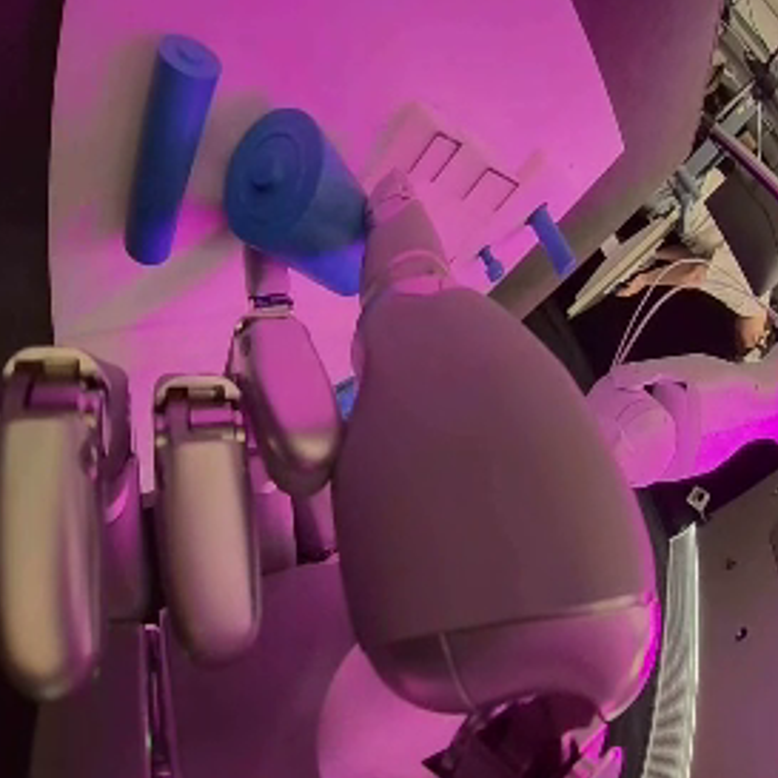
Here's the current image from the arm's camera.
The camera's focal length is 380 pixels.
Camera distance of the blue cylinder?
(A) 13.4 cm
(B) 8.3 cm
(B)
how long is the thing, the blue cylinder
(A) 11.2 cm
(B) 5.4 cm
(B)
